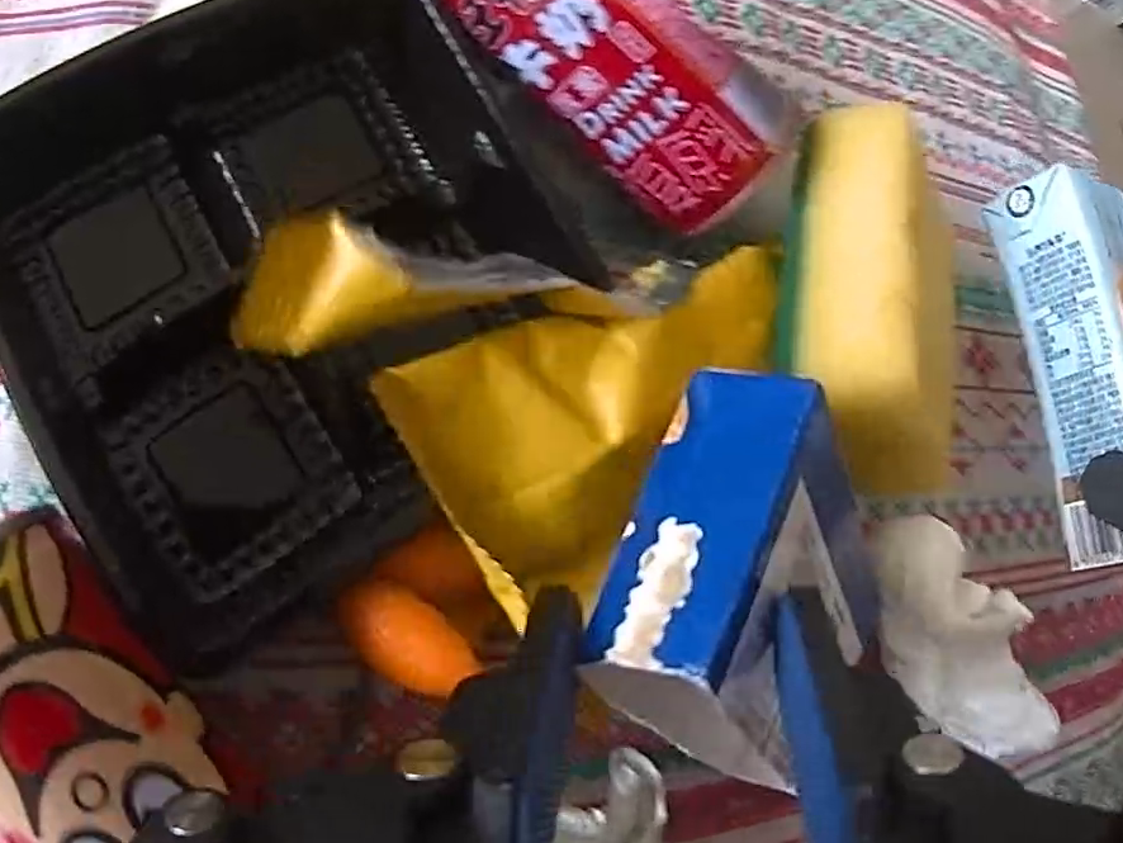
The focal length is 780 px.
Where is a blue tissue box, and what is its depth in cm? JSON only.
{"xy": [748, 507], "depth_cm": 11.4}
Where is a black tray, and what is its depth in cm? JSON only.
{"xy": [108, 199], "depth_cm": 12.3}
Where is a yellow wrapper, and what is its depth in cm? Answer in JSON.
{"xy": [530, 427], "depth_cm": 13.3}
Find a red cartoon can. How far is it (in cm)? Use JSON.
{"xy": [671, 113], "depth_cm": 16.0}
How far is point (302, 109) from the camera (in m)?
0.149
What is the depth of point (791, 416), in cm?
12.4
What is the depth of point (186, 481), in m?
0.116
